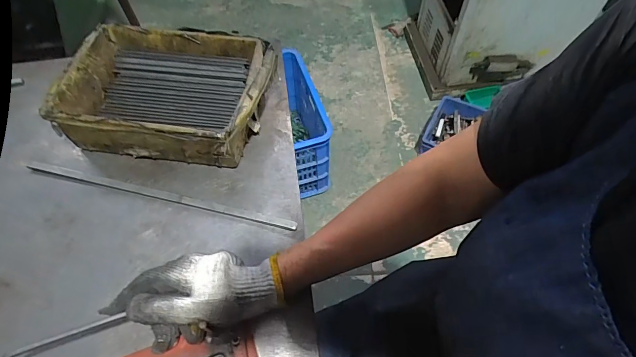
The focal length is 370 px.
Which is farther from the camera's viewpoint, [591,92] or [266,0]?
[266,0]

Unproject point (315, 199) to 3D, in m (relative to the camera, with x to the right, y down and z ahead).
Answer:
(-0.008, 0.071, 1.257)

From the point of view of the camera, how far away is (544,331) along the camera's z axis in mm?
205

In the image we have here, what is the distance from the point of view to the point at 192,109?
51.1 centimetres

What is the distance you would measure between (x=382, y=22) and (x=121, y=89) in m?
1.593

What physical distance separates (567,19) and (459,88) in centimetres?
39.0

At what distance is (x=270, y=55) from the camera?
49.4 cm

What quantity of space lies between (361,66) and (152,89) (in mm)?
1199

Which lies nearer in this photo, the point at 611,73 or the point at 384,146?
the point at 611,73

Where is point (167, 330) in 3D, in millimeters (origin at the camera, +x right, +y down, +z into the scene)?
(-143, 145, 351)

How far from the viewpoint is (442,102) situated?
1344 mm

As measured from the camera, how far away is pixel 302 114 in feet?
4.594

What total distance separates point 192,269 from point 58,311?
0.177 meters

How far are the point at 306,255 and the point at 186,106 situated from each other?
0.951 feet

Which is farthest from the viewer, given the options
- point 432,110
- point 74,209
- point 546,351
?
point 432,110

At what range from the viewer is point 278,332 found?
383 mm

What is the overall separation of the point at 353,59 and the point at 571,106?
1.455 metres

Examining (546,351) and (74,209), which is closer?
(546,351)

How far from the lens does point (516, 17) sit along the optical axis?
121.2cm

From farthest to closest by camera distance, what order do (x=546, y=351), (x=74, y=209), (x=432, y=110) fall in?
(x=432, y=110) > (x=74, y=209) > (x=546, y=351)

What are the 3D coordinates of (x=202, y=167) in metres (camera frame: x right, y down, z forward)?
(-0.150, -0.014, 0.481)

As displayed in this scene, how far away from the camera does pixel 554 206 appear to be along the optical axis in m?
0.225

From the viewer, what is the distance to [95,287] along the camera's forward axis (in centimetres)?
40.4
